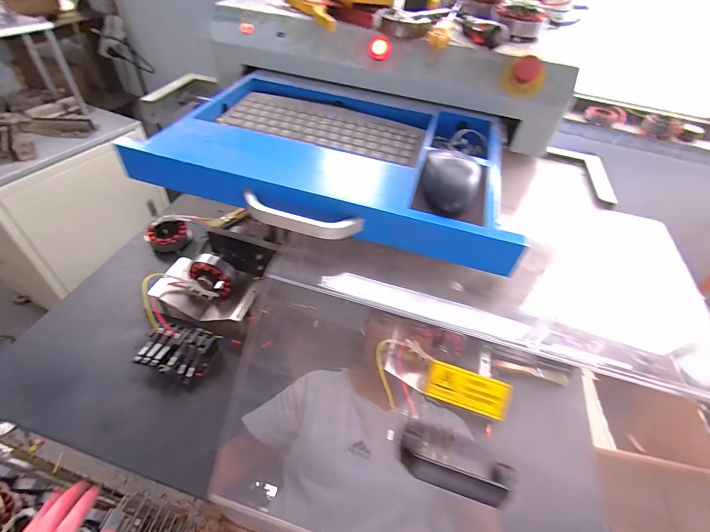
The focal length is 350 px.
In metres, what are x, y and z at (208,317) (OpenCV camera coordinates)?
(-0.275, 0.097, 0.665)

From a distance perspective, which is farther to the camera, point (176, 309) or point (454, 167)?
point (176, 309)

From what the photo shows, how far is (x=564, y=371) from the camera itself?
2.149 ft

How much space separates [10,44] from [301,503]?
1874 millimetres

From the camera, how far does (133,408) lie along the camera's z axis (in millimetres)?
579

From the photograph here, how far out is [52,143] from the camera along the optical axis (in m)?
1.158

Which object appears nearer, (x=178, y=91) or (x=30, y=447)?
(x=178, y=91)

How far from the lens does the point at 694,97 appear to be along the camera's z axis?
1.135 metres

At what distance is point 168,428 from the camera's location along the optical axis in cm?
59.2

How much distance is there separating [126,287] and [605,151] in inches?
55.04

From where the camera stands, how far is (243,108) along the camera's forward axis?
0.547 metres

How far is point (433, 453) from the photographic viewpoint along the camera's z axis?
52.4 centimetres

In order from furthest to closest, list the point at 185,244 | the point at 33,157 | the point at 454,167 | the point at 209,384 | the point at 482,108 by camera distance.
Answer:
1. the point at 33,157
2. the point at 185,244
3. the point at 209,384
4. the point at 482,108
5. the point at 454,167

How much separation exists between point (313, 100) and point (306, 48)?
8.7cm

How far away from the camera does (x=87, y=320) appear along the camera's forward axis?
690 mm

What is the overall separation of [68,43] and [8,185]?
780 mm

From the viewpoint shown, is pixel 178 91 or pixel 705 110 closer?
pixel 178 91

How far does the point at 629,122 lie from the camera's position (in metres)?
1.095

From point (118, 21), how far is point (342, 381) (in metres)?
1.727

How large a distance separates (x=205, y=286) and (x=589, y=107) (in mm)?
1262

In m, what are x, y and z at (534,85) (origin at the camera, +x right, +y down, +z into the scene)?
(0.262, -0.262, 0.515)

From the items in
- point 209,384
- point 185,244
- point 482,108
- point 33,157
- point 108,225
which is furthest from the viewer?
point 108,225

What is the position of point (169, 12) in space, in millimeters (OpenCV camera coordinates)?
(-800, -1097, 1529)
